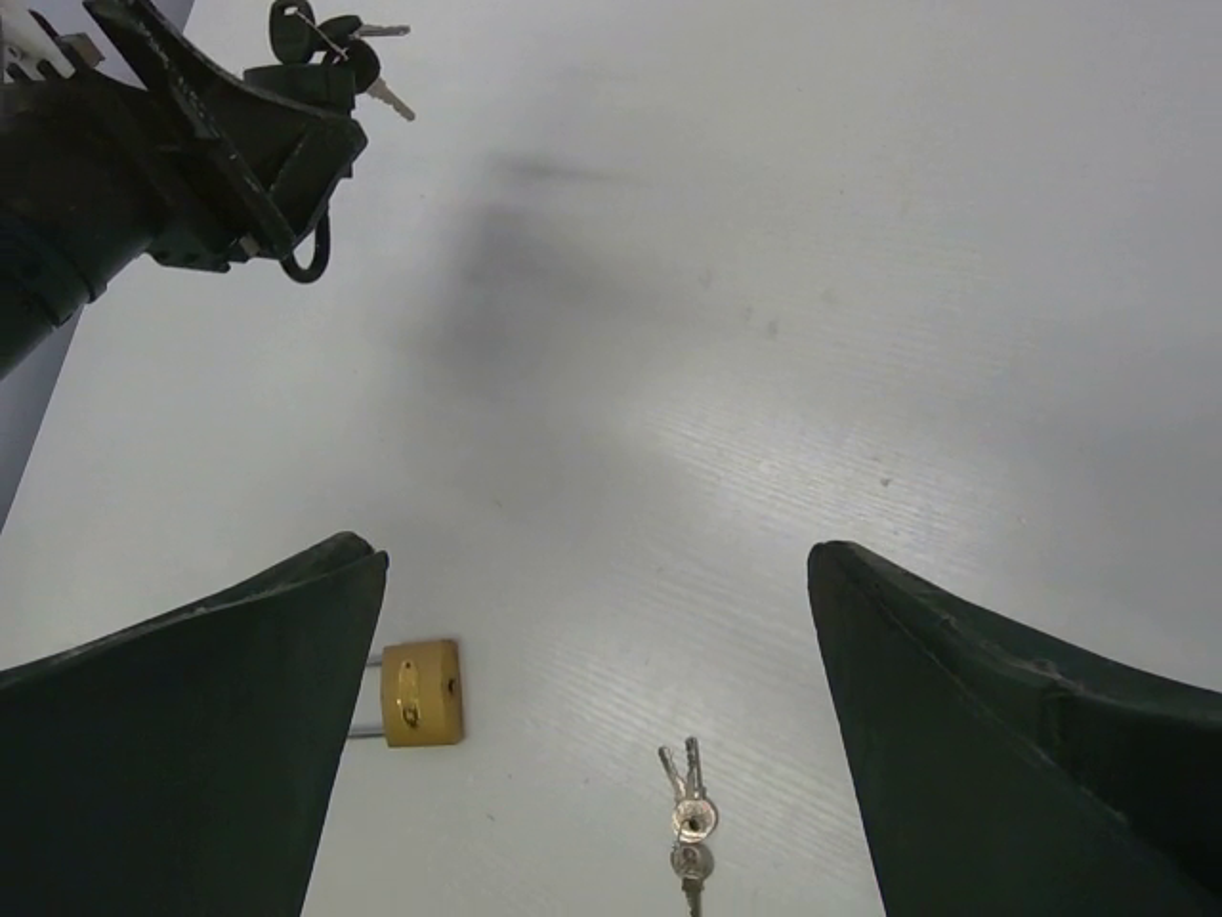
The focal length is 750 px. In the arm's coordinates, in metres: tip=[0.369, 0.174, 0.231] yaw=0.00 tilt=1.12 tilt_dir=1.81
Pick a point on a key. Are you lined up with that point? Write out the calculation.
Key: pixel (694, 820)
Going straight down, the gripper lands at: (817, 579)
Offset right in the image ~ -0.062 m
Offset up in the image ~ -0.112 m
Image right, in the arm's axes = (cos(yaw), sin(yaw)) = (cos(0.00), sin(0.00)) = (1.000, 0.000)
Image up, in the arm's axes = (-sin(yaw), cos(yaw)) = (0.000, 1.000)
Move = offset right * image right + offset up * image up = -0.062 * (1.000, 0.000) + (-0.112) * (0.000, 1.000) = (-0.062, -0.112) m
New position = tip + move = (0.369, 0.174) + (-0.062, -0.112) = (0.307, 0.062) m
Length of the move = sqrt((-0.062)**2 + (-0.112)**2) = 0.128 m
Lined up (within 0.02 m)? 0.128 >= 0.02, so no
